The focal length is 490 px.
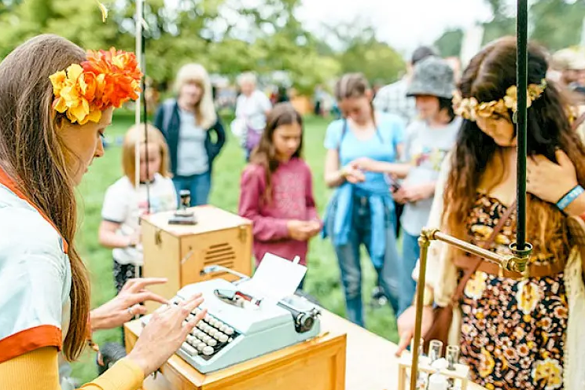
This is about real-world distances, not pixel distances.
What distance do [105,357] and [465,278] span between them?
4.34 feet

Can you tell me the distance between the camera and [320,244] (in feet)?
18.0

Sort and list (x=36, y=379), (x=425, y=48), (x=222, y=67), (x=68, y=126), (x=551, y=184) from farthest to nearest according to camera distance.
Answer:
(x=222, y=67)
(x=425, y=48)
(x=551, y=184)
(x=68, y=126)
(x=36, y=379)

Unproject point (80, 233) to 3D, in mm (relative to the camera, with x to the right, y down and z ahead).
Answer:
(-603, 109, 1381)

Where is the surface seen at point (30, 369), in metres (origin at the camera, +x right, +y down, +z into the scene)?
(-0.48, 0.32, 0.89)

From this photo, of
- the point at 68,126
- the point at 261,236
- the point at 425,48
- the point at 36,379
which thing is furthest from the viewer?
the point at 425,48

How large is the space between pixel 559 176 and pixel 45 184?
1495mm

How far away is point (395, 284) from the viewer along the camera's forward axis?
3279 millimetres

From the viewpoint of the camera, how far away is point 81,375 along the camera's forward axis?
293cm

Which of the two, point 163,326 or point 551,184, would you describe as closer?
point 163,326

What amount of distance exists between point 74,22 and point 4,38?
13.6ft

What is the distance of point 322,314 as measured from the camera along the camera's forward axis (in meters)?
1.62

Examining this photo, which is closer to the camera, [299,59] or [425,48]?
[425,48]

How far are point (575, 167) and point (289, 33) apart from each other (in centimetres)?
1878

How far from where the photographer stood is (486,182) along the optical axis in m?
1.84

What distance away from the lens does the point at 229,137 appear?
1525 cm

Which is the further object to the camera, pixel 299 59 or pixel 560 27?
pixel 299 59

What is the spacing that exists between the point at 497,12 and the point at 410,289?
8528 mm

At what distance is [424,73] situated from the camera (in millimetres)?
3144

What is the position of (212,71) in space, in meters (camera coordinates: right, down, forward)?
(-2.71, -4.19, 16.65)

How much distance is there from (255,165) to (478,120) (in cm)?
149

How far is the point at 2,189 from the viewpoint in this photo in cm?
100

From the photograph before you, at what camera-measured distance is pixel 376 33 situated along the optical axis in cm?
3210
